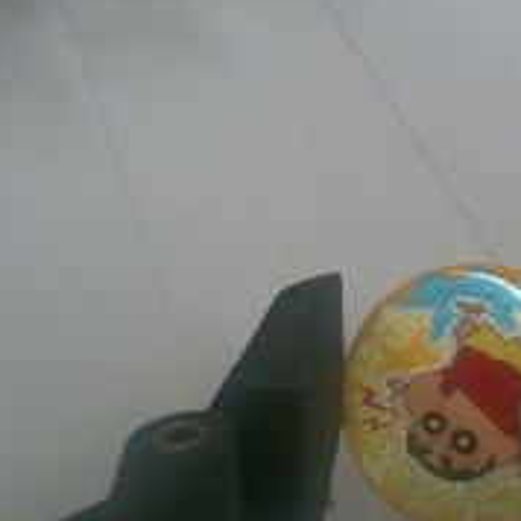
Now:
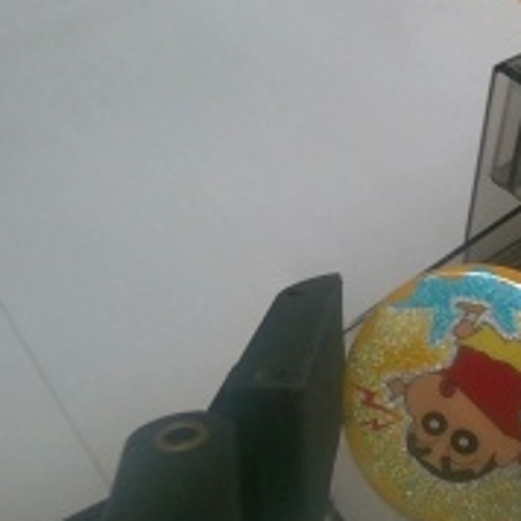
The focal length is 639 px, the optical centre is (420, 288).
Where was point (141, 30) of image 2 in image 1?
out of view
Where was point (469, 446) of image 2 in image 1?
moved
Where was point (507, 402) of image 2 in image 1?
moved
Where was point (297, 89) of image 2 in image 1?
out of view
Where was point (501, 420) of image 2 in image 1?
moved
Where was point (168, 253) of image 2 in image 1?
out of view
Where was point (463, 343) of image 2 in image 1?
moved
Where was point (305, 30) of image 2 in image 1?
out of view
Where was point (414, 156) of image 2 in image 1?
out of view
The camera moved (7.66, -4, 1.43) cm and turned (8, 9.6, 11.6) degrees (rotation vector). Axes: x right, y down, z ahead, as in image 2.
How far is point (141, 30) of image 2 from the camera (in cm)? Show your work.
Match in image 1: out of view, so can't triangulate
Depth ~ 32.3 cm
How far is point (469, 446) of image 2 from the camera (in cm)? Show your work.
Match in image 1: it moved, so can't triangulate
Depth ~ 8.4 cm
